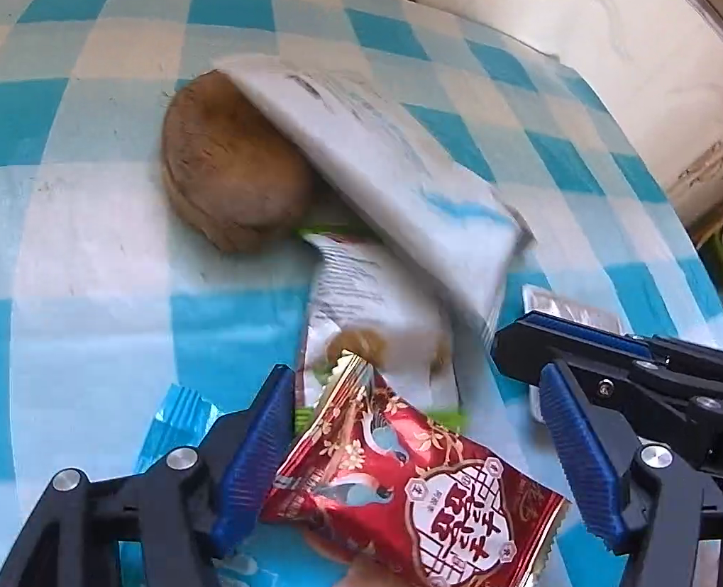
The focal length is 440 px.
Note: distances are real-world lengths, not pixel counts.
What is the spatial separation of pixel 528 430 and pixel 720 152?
923 millimetres

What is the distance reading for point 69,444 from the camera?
9.7 cm

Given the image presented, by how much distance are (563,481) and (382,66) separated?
245 millimetres

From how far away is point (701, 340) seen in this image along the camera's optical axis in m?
0.235

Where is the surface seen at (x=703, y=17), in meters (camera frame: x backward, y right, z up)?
(-0.337, 0.423, 0.349)

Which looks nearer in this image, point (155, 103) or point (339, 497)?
point (339, 497)

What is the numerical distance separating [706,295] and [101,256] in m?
0.389

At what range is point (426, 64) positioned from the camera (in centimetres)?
26.5

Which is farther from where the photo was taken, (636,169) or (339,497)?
(636,169)

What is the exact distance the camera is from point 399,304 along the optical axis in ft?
0.449

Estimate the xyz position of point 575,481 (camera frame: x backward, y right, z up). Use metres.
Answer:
(-0.082, 0.046, -0.043)

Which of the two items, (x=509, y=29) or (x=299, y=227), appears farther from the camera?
(x=509, y=29)

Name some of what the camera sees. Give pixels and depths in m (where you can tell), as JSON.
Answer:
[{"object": "red snack packet", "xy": [421, 499], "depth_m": 0.097}, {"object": "white tissue pack", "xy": [385, 166], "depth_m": 0.141}, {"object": "white printed wrapper", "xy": [364, 315], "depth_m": 0.131}, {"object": "blue-and-white checked cloth", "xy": [37, 293]}, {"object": "brown coconut shell", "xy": [229, 166], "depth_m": 0.142}]

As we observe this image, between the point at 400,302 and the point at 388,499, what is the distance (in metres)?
0.063

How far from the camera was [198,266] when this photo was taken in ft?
0.457

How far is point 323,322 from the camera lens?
0.422ft

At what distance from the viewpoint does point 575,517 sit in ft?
0.457

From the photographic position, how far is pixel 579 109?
334 mm
